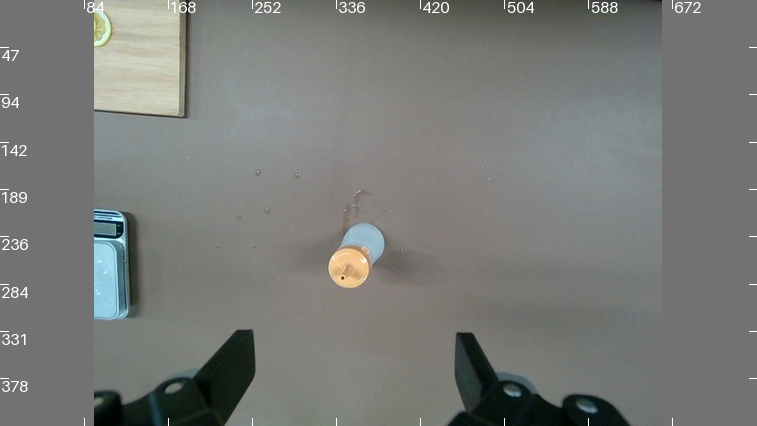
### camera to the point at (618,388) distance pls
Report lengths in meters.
0.600

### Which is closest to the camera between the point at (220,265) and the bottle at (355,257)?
bottle at (355,257)

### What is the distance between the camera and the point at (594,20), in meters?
0.527

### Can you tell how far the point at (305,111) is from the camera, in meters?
0.579

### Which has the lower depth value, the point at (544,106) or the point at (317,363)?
point at (544,106)

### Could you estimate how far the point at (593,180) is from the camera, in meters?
0.558

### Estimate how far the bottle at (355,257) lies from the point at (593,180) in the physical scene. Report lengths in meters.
0.414

